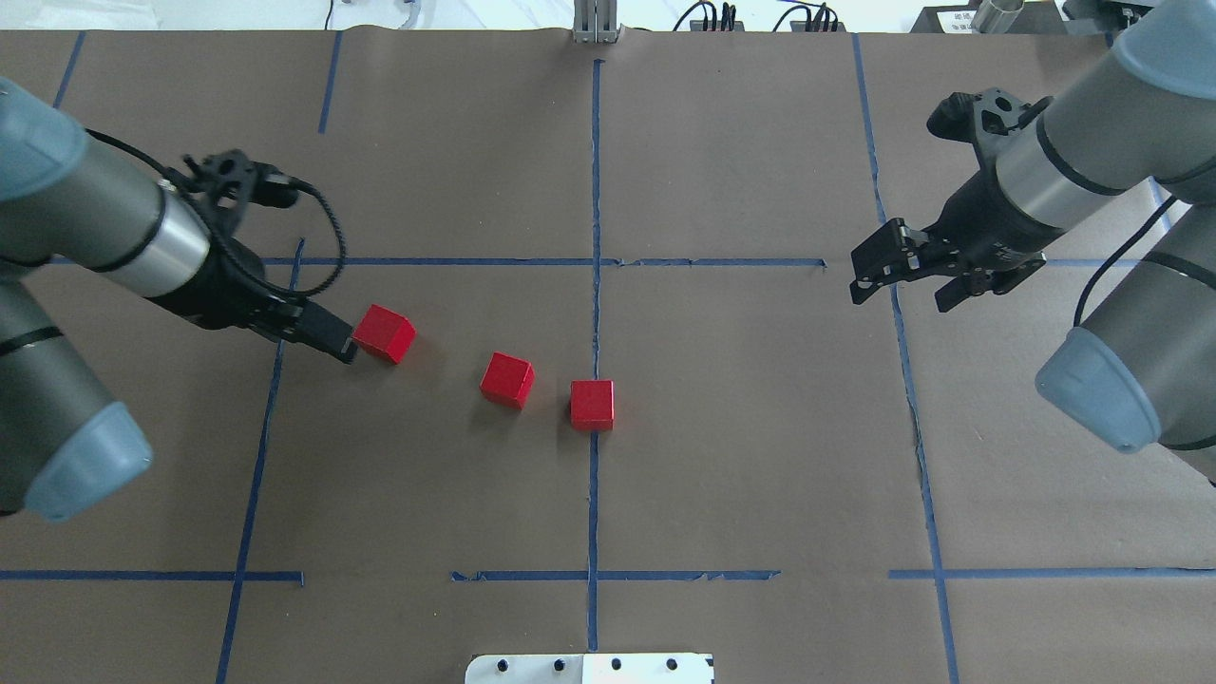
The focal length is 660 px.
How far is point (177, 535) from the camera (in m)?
0.77
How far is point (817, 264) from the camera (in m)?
0.90
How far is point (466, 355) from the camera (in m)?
0.85
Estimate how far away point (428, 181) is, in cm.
94.0
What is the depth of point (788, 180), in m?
0.94
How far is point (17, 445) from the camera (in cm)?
40.7
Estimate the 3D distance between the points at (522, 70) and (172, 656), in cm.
88.1
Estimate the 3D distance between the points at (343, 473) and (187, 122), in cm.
59.5
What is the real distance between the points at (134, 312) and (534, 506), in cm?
58.1
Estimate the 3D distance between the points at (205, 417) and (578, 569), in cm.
49.5
